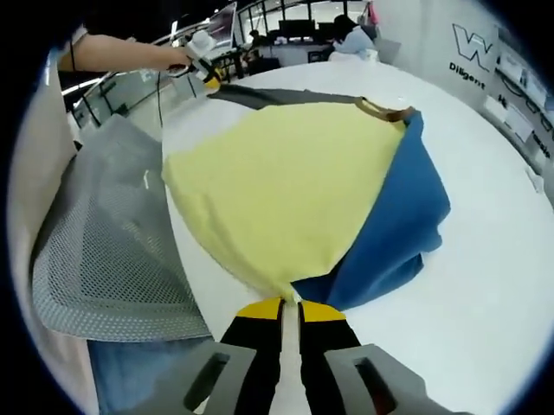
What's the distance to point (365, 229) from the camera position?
16.3 cm
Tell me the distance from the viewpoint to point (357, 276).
13.7 cm
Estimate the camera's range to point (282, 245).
17.4 cm
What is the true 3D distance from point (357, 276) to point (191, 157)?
30.2 cm
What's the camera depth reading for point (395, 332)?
11.7 cm
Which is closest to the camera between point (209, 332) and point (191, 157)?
point (209, 332)
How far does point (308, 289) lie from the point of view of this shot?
14.9 cm
